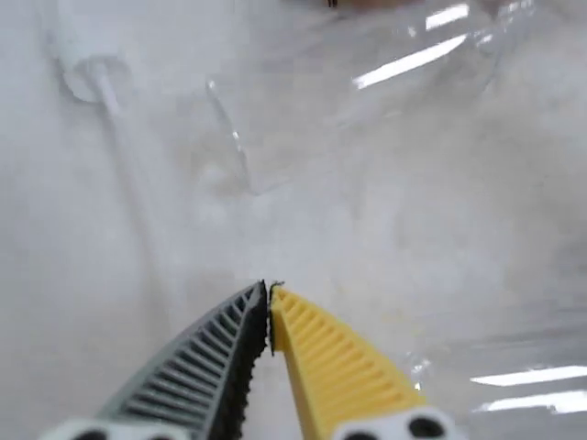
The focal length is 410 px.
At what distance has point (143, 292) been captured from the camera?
0.147m

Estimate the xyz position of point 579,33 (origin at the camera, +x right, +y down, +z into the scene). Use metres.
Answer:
(0.114, -0.075, 0.165)

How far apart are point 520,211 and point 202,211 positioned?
0.120 metres

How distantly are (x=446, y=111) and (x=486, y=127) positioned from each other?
0.055 ft

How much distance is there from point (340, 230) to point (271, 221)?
0.027 meters

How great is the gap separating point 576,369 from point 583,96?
10.3 centimetres

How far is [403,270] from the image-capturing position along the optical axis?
0.153m

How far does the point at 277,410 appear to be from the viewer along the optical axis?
140mm

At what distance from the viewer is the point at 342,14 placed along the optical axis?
0.174 m

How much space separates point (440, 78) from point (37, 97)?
0.160 metres

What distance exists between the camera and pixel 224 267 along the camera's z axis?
0.153 m

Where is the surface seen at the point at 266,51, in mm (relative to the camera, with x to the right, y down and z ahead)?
(-12, -69, 172)

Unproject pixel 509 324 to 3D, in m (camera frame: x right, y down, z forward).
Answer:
(0.076, 0.037, 0.148)

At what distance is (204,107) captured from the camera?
6.58 inches

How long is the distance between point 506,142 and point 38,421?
0.196 meters

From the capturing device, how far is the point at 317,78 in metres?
0.169

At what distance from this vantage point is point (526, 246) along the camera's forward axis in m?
0.153

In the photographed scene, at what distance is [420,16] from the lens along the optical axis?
170mm
